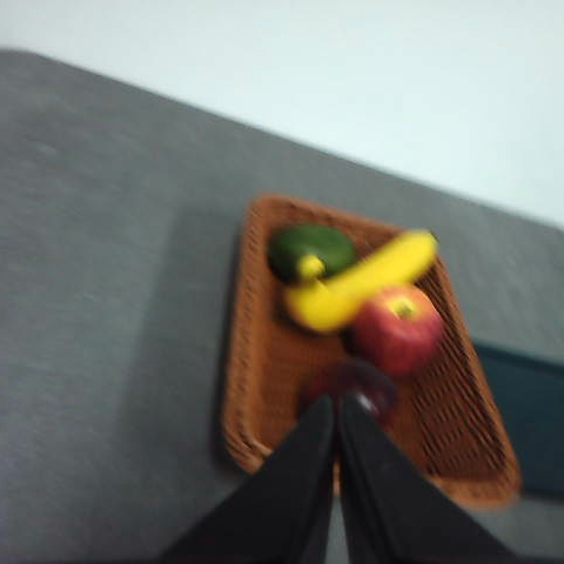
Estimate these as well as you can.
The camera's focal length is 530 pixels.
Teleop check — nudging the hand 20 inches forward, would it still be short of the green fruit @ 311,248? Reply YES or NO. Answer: NO
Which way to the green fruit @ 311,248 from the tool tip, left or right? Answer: left
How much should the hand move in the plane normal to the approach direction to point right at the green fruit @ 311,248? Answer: 0.9 inches to the left, then 2.5 inches down
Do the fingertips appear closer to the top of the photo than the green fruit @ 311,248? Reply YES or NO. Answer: NO
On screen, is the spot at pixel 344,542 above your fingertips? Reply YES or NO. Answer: NO
